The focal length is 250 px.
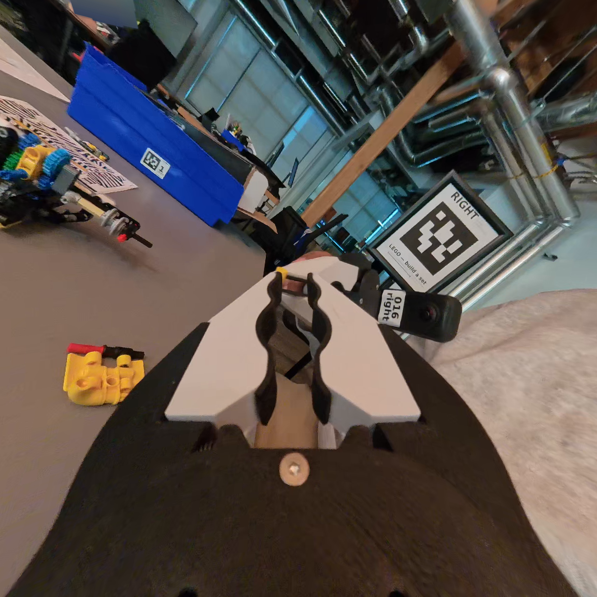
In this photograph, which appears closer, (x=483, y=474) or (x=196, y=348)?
(x=483, y=474)

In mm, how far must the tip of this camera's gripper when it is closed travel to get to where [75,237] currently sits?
203

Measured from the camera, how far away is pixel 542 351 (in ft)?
0.808

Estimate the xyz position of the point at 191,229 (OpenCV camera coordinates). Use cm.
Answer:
(-17.8, -11.3, 41.5)

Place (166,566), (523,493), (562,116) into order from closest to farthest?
1. (166,566)
2. (523,493)
3. (562,116)

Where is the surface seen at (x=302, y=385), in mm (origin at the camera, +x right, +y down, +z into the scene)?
(6, 119, 342)

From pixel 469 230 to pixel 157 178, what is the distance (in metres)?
0.782

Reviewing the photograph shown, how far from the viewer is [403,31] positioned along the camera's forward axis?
301.1 centimetres

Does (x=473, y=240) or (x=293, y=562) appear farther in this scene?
(x=473, y=240)

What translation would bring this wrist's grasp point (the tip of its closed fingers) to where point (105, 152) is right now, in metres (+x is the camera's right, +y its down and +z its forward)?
(-0.302, -0.214, 0.240)

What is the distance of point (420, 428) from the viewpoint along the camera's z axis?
0.201 ft

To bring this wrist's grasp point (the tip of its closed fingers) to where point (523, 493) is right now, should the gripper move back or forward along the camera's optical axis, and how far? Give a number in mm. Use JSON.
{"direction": "forward", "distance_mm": 20}

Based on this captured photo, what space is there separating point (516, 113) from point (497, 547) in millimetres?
2925

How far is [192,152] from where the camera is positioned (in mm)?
426

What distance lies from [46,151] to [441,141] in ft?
13.989

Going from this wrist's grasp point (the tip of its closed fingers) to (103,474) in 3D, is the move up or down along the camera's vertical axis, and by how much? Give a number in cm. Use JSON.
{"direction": "down", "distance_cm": 5.1}

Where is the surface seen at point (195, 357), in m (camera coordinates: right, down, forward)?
(-0.033, 0.019, 0.080)

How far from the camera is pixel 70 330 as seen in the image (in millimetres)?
153

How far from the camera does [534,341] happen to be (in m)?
0.259

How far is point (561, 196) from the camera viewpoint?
221.9 cm

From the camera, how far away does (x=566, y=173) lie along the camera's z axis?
2.506 meters

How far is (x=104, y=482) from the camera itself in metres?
0.051

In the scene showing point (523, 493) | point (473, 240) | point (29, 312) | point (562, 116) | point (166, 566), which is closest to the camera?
point (166, 566)

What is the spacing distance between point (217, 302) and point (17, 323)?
17.8cm

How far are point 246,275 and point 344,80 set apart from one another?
5503 millimetres

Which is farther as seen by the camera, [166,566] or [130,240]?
[130,240]

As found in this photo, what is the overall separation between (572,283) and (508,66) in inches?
73.15
